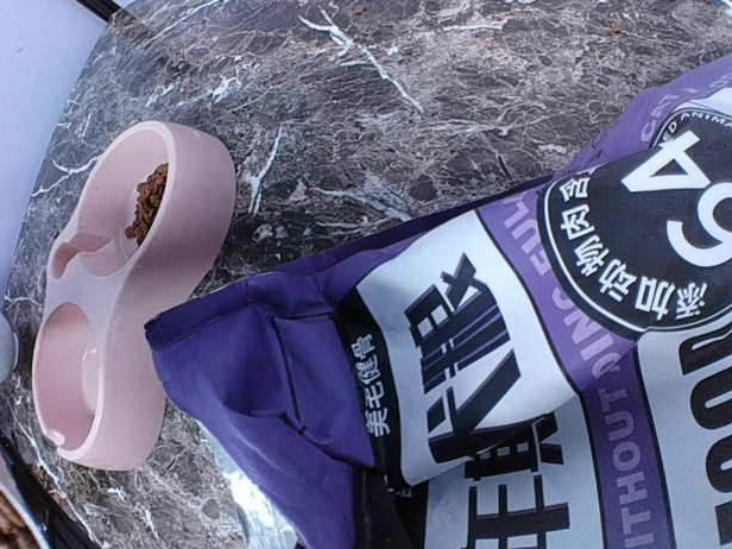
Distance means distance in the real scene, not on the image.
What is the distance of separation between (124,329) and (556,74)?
1.093 ft

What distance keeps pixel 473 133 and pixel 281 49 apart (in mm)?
192

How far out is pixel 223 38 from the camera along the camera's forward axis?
34.6 cm

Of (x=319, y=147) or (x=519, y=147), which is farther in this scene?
(x=319, y=147)

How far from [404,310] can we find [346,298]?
2.3 cm

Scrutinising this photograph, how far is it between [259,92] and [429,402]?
29.5 centimetres

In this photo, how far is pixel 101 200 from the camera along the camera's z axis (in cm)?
30.4

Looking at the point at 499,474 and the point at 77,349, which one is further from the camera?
the point at 77,349

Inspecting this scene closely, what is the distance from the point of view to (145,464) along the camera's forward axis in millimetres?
271

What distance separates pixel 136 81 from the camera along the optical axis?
398mm

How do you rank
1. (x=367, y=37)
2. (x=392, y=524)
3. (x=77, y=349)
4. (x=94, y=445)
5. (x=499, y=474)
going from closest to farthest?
(x=392, y=524)
(x=499, y=474)
(x=94, y=445)
(x=367, y=37)
(x=77, y=349)

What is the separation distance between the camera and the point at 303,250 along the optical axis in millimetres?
255

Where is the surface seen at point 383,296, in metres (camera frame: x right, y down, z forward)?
(0.005, 0.006, 0.117)

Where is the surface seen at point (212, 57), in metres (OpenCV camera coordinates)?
(-0.151, -0.215, 0.345)

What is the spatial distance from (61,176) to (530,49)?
1.816 ft

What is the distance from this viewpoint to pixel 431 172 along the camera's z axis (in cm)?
23.3

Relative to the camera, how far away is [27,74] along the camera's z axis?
444mm

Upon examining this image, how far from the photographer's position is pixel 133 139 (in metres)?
0.288

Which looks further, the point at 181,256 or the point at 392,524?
the point at 181,256

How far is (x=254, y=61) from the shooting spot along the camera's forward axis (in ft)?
1.037

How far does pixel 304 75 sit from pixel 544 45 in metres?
0.179

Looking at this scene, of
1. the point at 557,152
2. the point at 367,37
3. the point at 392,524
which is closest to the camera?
the point at 392,524

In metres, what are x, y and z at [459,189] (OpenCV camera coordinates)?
(0.053, -0.048, 0.225)
